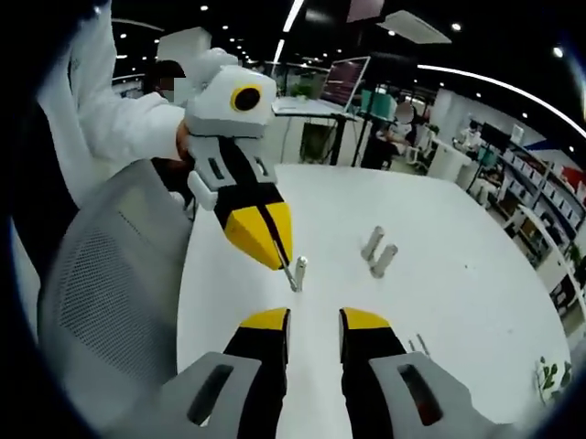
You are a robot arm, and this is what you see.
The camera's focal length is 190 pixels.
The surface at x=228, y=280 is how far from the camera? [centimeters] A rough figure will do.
Approximately 26 cm
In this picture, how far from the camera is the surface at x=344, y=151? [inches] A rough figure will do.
Approximately 78 in
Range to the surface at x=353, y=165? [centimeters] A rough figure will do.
Approximately 202 cm
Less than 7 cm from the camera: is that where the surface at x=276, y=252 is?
Nope
